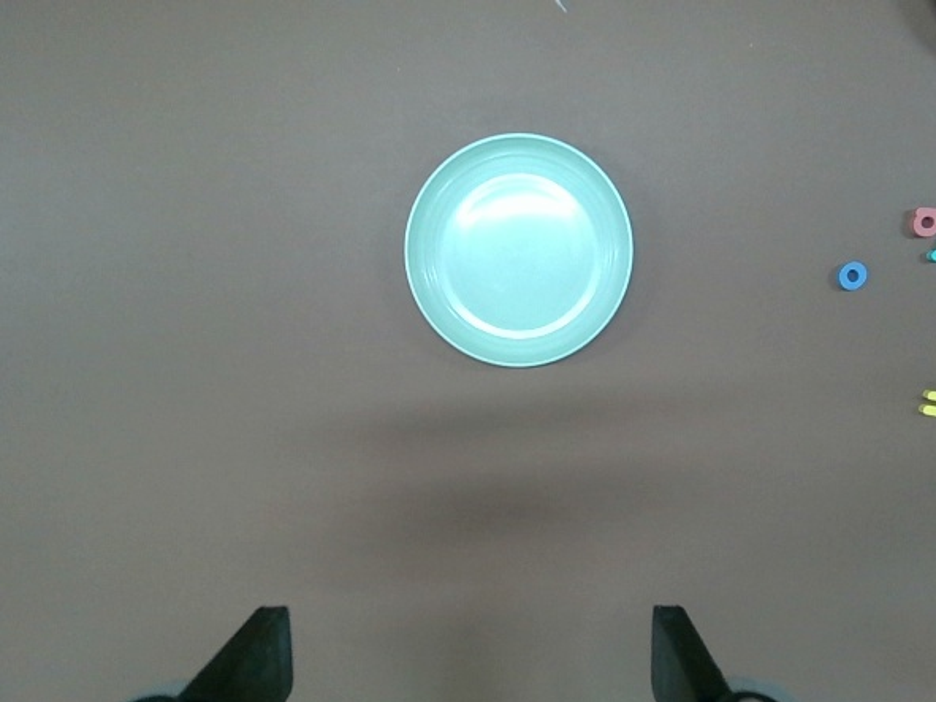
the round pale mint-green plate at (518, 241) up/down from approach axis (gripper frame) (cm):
15.8 up
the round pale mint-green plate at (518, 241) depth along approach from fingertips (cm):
40.1
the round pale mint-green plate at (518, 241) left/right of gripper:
right
